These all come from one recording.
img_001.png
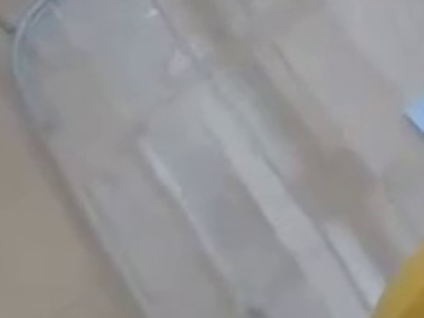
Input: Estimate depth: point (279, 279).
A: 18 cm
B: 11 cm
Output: A
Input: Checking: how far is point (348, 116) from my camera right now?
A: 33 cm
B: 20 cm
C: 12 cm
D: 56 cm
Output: B
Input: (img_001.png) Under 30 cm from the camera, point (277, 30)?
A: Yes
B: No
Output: A
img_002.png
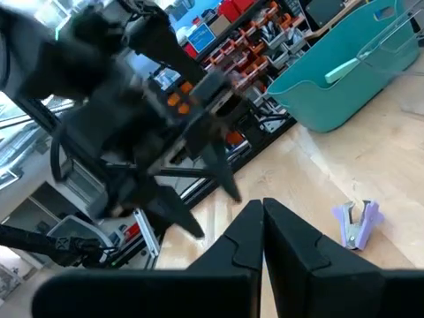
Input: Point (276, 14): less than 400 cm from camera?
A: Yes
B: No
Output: A
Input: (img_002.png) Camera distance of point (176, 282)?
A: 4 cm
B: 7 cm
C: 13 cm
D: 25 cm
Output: A
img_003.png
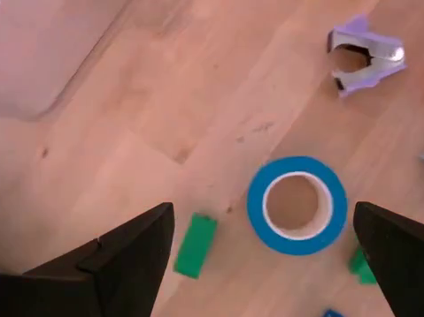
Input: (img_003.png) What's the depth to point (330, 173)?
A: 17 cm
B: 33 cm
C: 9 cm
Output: A
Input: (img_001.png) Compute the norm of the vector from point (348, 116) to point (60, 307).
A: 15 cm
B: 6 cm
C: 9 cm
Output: C
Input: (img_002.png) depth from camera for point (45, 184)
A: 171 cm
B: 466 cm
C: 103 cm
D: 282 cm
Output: B
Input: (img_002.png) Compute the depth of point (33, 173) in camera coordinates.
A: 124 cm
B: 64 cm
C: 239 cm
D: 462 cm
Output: D
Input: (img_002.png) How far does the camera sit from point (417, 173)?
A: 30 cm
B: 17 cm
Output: A
